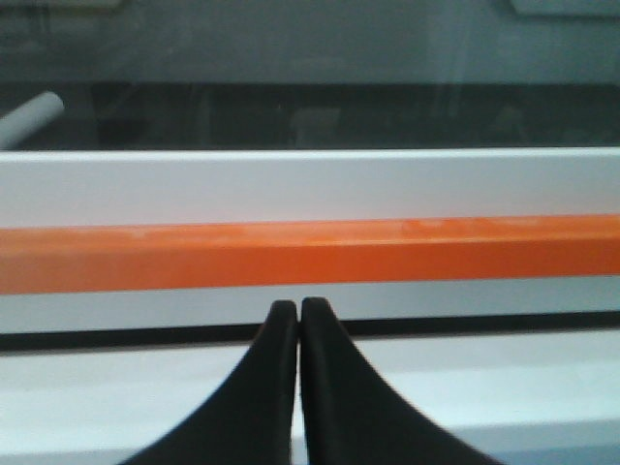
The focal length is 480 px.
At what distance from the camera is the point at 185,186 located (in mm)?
232

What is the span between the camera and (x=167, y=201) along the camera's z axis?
234 mm

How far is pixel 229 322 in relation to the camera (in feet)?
0.853

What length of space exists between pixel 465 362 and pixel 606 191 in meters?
0.119

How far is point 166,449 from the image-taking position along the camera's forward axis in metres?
0.060

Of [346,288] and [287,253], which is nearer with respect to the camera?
[287,253]

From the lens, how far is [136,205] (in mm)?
233

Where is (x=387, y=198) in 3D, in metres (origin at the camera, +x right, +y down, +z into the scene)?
(0.047, -0.008, 0.246)

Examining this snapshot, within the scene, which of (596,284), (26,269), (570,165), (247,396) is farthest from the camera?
(596,284)

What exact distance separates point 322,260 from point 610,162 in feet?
0.515

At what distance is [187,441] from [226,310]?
0.199m

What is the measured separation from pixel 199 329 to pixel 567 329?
216 mm

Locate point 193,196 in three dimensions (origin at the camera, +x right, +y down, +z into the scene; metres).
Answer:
(-0.051, -0.008, 0.234)

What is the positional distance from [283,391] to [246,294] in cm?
18.5

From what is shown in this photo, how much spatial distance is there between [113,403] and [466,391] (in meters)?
0.176

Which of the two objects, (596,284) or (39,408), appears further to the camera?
(596,284)

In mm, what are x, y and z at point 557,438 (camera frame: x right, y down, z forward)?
(129, 111, 238)

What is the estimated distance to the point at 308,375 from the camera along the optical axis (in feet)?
0.307

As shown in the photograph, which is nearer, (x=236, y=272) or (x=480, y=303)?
(x=236, y=272)

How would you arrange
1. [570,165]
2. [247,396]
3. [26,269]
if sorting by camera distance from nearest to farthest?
[247,396]
[26,269]
[570,165]

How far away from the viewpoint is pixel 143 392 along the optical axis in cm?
23.8

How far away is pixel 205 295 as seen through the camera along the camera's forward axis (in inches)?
10.14

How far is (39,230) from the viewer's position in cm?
22.9
